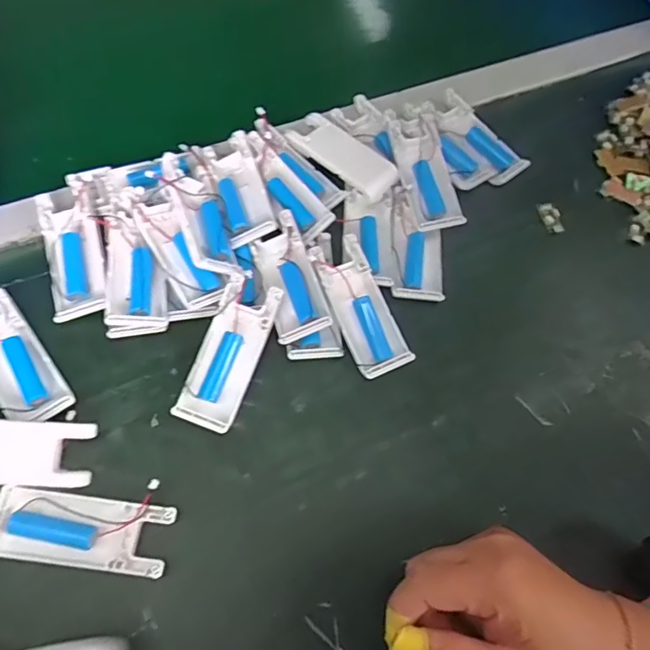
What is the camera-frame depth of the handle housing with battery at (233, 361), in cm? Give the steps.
Edge pixels: (274, 287), (209, 430)
True size parallel to the image plane ~ 10.9 cm
Size in pixels = sqrt((274 - 209)**2 + (430 - 287)**2) = 157 px
Focal length ~ 510 px
Depth = focal length * true size / size in pixels = 510 * 10.9 / 157 = 35.4 cm
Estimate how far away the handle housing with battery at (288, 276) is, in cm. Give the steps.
Edge pixels: (280, 211), (323, 329)
True size parallel to the image plane ~ 9.2 cm
Size in pixels = sqrt((323 - 280)**2 + (329 - 211)**2) = 126 px
Depth = focal length * true size / size in pixels = 510 * 9.2 / 126 = 37.2 cm
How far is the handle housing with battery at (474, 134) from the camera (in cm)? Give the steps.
Edge pixels: (433, 110), (509, 181)
True size parallel to the image plane ~ 9.6 cm
Size in pixels = sqrt((509 - 433)**2 + (181 - 110)**2) = 104 px
Depth = focal length * true size / size in pixels = 510 * 9.6 / 104 = 47.1 cm
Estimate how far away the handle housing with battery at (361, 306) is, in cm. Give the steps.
Edge pixels: (316, 245), (381, 375)
True size parallel to the image plane ~ 10.8 cm
Size in pixels = sqrt((381 - 316)**2 + (375 - 245)**2) = 145 px
Depth = focal length * true size / size in pixels = 510 * 10.8 / 145 = 38.0 cm
